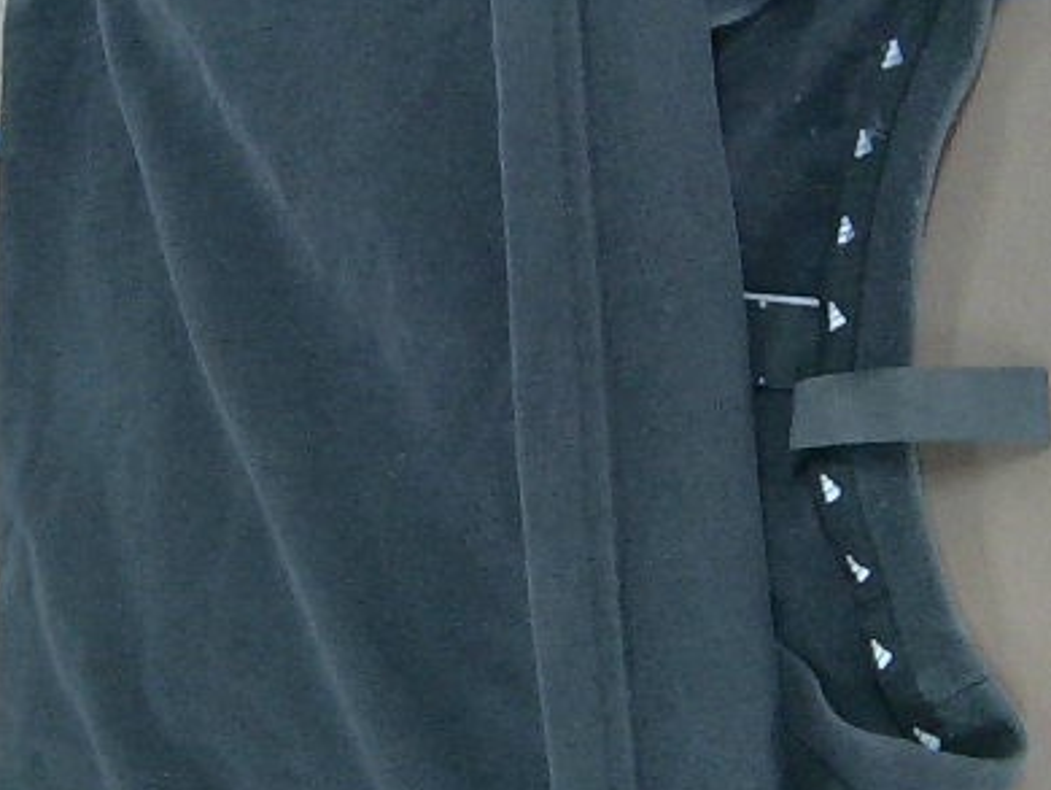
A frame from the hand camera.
How far off is the strap at (877, 405) from whoever took this picture in inches? Number only.
Answer: 10.7
Could you tell me the width of the strap at (877, 405) in inches? Number only.
Answer: 0.6
Give the true size of the strap at (877, 405) along its longest axis. Answer in inches. Number only.
Answer: 2.0
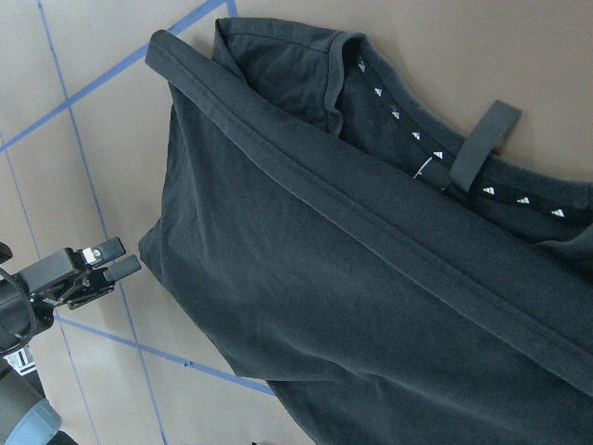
How far off is the strap at (501, 116) from whoever took this picture in inches? Number only.
Answer: 9.6
